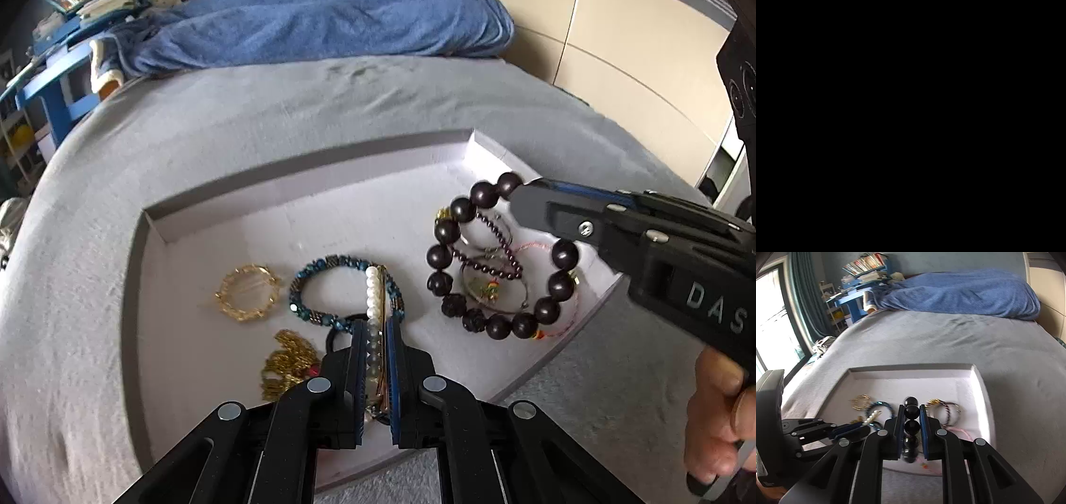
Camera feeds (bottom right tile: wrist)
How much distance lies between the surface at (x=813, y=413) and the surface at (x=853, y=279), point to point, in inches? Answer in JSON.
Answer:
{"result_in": 70.9}
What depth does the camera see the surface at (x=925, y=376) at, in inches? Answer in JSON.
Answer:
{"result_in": 10.0}
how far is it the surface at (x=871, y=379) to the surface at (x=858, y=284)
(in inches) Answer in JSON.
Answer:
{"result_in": 65.3}
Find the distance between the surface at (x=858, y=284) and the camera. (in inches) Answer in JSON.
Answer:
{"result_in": 47.2}
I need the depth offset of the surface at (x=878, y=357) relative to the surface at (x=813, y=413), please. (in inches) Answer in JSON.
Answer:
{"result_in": 5.3}
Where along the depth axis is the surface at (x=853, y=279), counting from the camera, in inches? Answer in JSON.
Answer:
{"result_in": 46.2}
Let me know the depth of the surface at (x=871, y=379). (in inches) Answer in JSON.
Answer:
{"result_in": 11.3}
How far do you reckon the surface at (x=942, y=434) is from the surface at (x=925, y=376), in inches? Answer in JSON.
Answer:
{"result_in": 7.3}
